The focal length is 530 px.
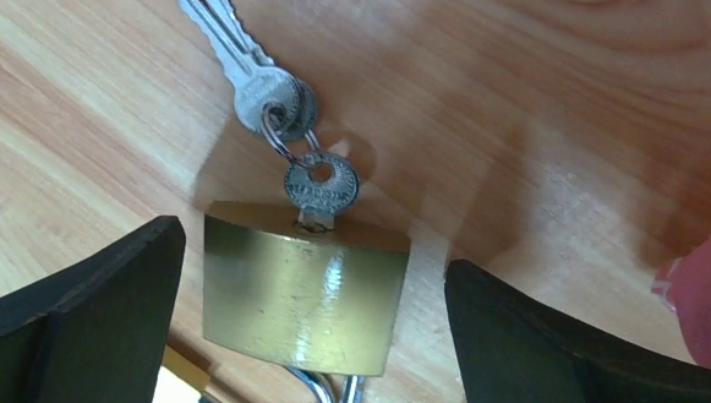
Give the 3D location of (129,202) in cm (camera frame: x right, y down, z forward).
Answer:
(-7.0, 0.0, 15.8)

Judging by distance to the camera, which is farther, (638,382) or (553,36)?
(553,36)

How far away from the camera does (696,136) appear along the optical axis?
0.429ft

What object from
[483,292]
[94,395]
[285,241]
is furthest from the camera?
[285,241]

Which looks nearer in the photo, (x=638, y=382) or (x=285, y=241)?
(x=638, y=382)

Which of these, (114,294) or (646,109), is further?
(646,109)

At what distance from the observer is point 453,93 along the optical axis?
133 mm

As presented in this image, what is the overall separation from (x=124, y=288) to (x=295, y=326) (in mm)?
57

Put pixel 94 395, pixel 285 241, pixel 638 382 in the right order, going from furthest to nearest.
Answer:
pixel 285 241, pixel 94 395, pixel 638 382

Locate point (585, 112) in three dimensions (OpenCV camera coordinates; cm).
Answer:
(5.5, -2.1, 13.2)

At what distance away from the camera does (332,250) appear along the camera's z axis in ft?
0.457

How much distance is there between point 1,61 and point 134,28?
45mm

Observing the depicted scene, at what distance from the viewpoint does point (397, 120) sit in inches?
5.42

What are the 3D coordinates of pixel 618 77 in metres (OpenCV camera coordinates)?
(0.061, -0.029, 0.128)

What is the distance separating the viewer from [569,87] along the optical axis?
13.0 cm

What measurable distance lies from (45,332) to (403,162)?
0.093m

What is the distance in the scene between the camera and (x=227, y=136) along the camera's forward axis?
0.145 metres

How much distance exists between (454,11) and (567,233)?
6.5 centimetres

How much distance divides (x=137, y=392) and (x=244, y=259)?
4.4 centimetres

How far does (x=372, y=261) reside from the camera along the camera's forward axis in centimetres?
14.0

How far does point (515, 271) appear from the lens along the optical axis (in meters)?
0.151

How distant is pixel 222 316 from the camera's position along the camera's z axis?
6.05 inches

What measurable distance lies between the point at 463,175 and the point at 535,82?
2.9 centimetres
